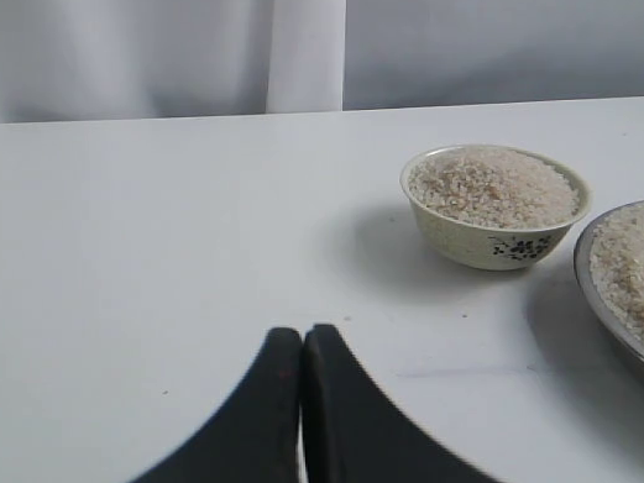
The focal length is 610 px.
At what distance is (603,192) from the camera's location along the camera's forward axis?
0.53 meters

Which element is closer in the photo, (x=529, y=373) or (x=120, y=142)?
(x=529, y=373)

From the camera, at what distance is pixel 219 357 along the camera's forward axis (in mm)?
362

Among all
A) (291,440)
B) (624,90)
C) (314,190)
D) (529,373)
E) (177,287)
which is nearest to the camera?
(291,440)

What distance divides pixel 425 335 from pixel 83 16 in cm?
47.2

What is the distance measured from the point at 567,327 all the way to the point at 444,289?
0.257ft

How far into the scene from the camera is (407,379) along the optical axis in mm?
350

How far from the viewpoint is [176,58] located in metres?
0.65

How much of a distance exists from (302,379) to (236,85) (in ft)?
2.02

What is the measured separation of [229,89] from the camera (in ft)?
2.21

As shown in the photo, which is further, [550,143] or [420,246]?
[550,143]

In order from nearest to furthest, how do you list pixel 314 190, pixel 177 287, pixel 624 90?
1. pixel 177 287
2. pixel 314 190
3. pixel 624 90

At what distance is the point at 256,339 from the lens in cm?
37.9

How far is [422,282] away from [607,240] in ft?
0.39

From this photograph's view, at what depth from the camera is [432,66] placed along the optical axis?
698 mm

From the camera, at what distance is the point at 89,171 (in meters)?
0.56

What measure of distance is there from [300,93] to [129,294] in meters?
0.34

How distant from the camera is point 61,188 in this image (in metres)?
0.53

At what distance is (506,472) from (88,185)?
0.41 metres

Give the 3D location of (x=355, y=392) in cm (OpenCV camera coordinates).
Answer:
(0.5, 2.2, 9.0)

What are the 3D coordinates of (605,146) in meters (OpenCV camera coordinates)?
(0.270, -0.091, 0.597)

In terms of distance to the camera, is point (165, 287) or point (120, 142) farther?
point (120, 142)

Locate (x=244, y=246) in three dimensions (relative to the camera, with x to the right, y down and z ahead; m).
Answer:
(-0.059, 0.004, 0.458)
